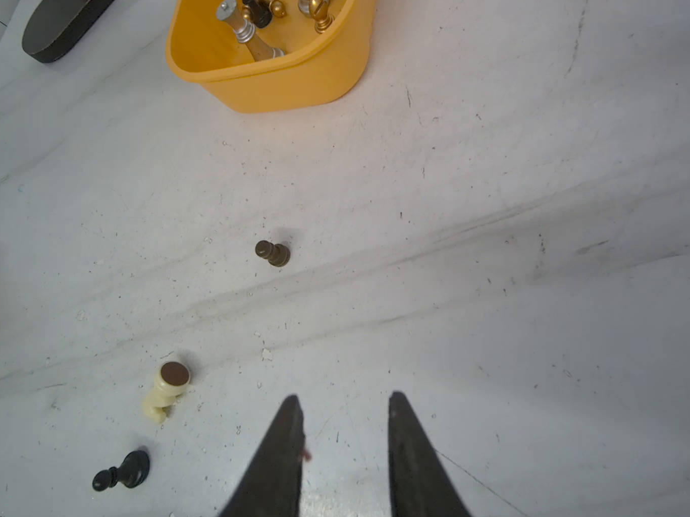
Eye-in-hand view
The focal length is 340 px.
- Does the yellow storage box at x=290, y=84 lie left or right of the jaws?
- left
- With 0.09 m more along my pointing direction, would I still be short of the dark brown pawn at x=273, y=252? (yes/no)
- yes
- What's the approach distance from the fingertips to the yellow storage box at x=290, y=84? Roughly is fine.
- 20 cm
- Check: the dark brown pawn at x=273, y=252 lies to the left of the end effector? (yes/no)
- yes
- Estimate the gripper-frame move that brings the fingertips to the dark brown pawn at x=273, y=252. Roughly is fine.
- left 5 cm, down 4 cm, forward 14 cm
